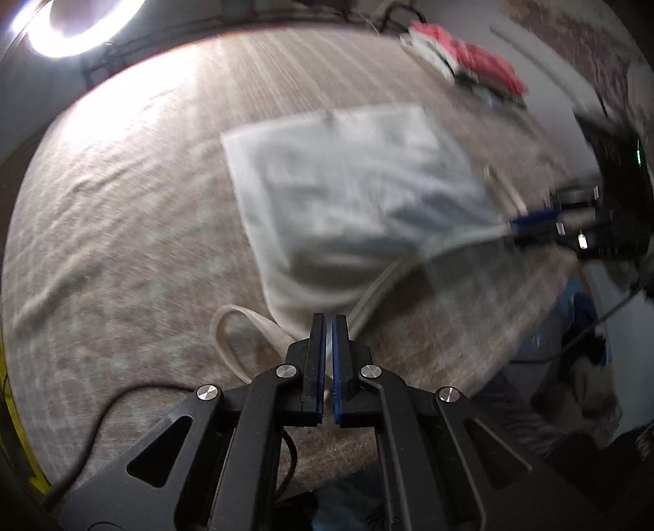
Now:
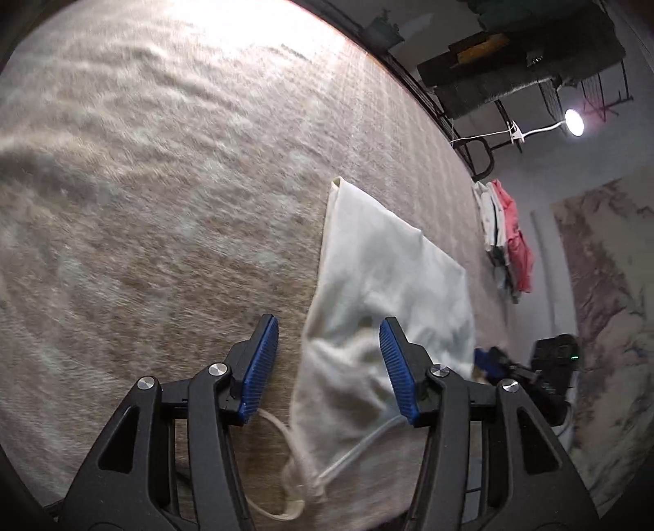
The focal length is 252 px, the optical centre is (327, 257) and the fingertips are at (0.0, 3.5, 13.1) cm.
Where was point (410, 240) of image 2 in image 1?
[311, 126]
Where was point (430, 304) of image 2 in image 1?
[364, 155]
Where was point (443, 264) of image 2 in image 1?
[369, 118]
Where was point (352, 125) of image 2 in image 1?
[227, 93]
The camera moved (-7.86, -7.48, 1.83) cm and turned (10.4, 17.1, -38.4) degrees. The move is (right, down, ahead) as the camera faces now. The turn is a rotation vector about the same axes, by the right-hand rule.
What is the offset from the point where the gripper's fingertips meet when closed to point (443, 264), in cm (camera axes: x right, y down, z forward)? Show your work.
In image 1: (369, 118)
Lens distortion: too large to triangulate
Depth ≈ 25.3 cm
Right of the camera ≈ 12.5 cm
Down from the camera ≈ 0.7 cm
From the fingertips = (right, down, depth) − fingertips = (12.5, 0.7, 25.3) − (0.0, 3.5, 13.1) = (12.5, -2.8, 12.2) cm
If I closed now, would that point be between the fingertips? no
